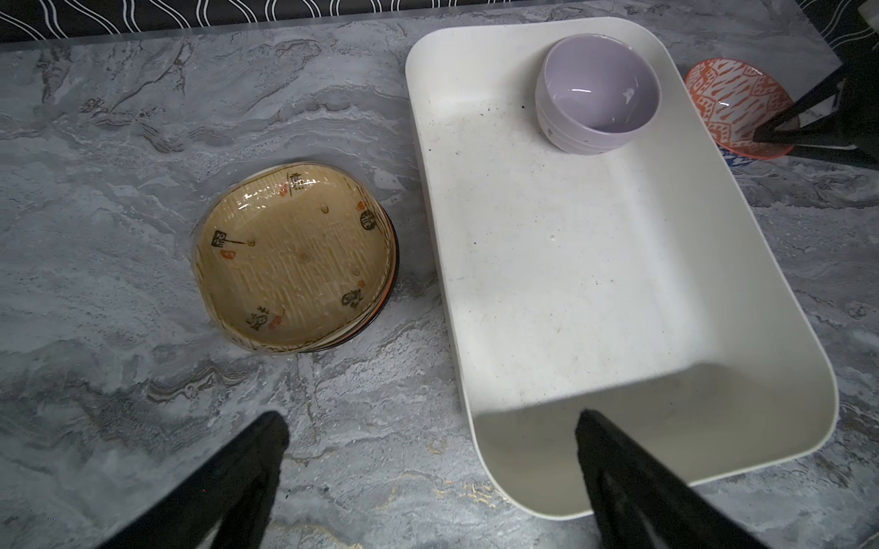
> Measure the width of the lavender bowl located at (596, 92) from the image. Roughly is fine.
12 centimetres
